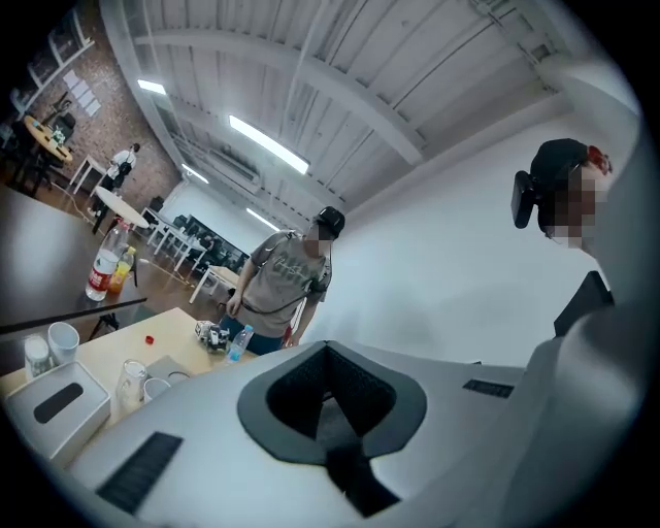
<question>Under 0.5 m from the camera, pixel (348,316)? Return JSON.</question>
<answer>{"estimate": false}</answer>
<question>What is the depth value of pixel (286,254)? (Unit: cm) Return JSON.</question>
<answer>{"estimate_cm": 94.1}</answer>
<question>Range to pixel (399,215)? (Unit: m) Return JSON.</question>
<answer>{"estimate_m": 1.348}</answer>
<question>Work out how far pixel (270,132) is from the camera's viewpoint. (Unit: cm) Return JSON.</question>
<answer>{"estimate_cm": 205.7}</answer>
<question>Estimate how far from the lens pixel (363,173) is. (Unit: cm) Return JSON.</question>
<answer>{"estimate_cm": 202.4}</answer>
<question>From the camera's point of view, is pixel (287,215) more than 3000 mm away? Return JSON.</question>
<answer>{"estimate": true}</answer>
